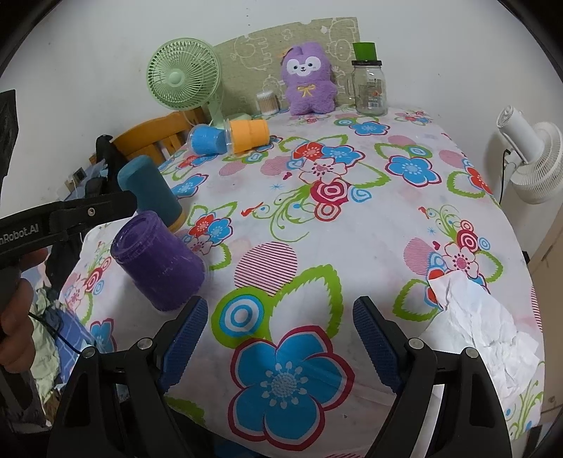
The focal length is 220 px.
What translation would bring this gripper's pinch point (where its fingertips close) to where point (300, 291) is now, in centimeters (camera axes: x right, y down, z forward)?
(1.5, 0.4, 3.9)

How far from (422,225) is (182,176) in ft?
1.408

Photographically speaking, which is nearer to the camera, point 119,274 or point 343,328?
point 343,328

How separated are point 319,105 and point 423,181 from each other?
1.220ft

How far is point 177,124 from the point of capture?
670 millimetres

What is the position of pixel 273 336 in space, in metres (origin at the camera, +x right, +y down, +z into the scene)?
(-0.004, 0.070, 0.148)

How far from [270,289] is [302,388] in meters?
0.085

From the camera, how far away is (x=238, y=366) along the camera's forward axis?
0.137 m

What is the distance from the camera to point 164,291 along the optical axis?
159mm

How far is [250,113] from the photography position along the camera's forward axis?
0.633m

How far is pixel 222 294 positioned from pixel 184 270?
1.61 inches

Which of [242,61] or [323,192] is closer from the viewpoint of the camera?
[323,192]

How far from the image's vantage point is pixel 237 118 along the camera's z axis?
567 mm

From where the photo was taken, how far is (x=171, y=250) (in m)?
0.157

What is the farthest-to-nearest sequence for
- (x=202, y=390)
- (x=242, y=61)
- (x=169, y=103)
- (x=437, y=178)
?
(x=242, y=61) → (x=169, y=103) → (x=437, y=178) → (x=202, y=390)

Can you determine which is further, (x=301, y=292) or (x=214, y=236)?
(x=214, y=236)

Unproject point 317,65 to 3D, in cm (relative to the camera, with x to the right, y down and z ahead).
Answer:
(9.6, -44.5, 40.8)

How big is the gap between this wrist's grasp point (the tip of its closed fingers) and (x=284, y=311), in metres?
0.036

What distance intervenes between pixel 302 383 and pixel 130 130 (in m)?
1.096

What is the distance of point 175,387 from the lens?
0.130 m

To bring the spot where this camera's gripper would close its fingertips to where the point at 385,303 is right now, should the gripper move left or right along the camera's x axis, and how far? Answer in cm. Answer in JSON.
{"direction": "right", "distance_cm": 7.7}

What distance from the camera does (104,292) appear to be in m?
0.225

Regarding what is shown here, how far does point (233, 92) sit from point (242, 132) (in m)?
0.385

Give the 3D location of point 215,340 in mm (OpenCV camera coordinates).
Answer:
(-52, 79, 155)

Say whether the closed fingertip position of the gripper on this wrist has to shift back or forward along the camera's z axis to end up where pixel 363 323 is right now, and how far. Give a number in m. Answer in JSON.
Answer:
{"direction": "back", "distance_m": 0.033}

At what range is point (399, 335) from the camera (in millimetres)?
75

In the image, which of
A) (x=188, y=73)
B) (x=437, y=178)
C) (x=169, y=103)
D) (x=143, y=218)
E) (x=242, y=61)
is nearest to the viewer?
(x=143, y=218)
